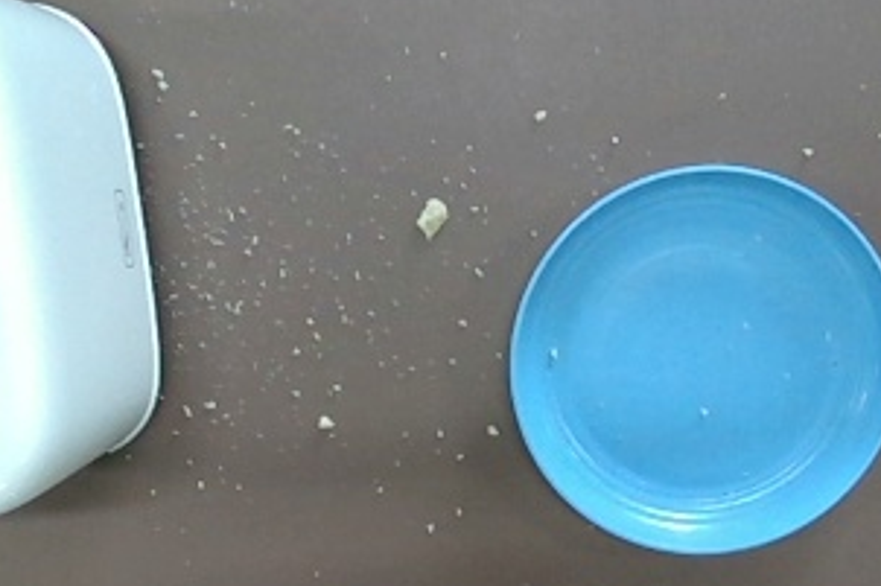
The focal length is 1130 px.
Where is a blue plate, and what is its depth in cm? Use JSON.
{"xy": [710, 342], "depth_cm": 57.9}
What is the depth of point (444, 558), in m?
0.609
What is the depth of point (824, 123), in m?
0.566
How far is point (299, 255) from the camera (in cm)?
58.4
